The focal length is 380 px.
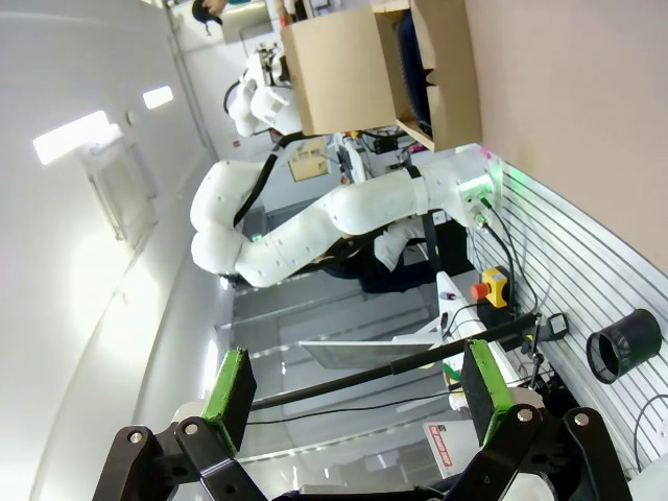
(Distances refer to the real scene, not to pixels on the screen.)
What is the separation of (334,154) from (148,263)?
1.920 m

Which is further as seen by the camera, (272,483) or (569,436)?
(272,483)

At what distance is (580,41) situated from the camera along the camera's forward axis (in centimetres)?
26.4

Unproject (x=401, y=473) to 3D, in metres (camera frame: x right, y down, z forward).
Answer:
(0.500, 1.595, 2.483)

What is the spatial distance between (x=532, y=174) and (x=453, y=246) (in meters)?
1.825

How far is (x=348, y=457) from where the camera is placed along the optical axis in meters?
2.655

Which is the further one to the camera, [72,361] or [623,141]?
[72,361]

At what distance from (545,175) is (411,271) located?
263.9 centimetres

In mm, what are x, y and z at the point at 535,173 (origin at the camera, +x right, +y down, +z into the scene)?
(262, -110, 438)

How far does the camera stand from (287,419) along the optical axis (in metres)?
2.822

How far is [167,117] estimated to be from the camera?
4141 millimetres

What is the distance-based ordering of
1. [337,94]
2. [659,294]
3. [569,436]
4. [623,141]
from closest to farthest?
1. [569,436]
2. [623,141]
3. [659,294]
4. [337,94]

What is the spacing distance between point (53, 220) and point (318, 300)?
3019 mm

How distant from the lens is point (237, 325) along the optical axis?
4.189 m

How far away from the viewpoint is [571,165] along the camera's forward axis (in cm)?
35.8

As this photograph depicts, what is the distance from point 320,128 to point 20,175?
188.8 centimetres

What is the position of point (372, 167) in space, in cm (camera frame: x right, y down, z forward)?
(26.0, -62.1, 254.0)

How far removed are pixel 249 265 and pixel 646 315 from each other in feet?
2.570

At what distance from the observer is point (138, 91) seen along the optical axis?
339.3 centimetres

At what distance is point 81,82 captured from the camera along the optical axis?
2313 mm

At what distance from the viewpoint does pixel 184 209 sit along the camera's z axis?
3.987m

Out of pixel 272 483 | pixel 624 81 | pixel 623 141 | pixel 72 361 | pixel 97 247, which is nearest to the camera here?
pixel 624 81

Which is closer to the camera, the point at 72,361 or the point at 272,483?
the point at 72,361
